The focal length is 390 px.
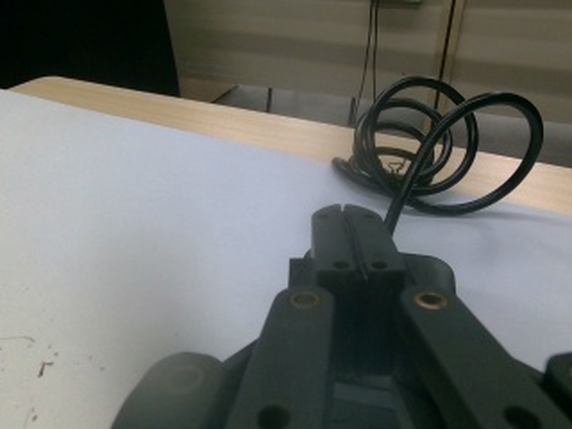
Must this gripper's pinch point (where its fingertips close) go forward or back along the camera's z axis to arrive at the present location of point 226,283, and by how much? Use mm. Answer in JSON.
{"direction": "forward", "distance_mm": 115}

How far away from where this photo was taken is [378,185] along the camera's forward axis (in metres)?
0.274

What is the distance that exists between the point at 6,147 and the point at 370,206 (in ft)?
1.146

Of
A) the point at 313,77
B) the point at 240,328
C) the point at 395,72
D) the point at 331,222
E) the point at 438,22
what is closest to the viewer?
the point at 331,222

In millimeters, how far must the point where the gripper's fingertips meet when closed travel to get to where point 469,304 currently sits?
129

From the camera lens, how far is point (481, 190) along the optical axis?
0.993 ft

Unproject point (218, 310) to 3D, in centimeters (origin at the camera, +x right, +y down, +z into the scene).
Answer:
(-3.6, 5.2, 21.3)

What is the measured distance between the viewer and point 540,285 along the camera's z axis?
0.683ft

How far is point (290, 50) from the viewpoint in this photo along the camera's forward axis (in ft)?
4.609

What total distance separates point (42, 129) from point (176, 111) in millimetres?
136

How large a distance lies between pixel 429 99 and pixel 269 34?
0.635 m

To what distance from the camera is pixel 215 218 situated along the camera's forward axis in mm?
275

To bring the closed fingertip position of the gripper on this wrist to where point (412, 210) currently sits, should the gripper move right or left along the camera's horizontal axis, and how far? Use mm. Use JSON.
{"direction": "right", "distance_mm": 72}

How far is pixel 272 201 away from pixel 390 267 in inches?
8.07

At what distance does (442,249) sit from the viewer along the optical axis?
0.232 metres

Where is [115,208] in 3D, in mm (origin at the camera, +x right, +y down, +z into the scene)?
(-126, -5, 294)

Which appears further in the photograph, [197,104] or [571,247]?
[197,104]

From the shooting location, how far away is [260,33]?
141.6 cm

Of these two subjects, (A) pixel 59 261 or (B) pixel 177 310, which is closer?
(B) pixel 177 310

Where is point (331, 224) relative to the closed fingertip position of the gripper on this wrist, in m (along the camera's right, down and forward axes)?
(-0.001, -0.003, 0.010)

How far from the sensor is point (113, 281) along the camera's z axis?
236 millimetres

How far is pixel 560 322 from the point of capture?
18.9 centimetres

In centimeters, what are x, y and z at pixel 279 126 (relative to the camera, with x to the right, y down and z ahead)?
(-0.6, -9.3, 41.1)

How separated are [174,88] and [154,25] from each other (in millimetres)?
202

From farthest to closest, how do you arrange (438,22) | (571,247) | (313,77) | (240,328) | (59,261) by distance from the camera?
(313,77)
(438,22)
(59,261)
(571,247)
(240,328)

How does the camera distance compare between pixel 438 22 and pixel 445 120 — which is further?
pixel 438 22

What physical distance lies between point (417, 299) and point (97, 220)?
0.264 meters
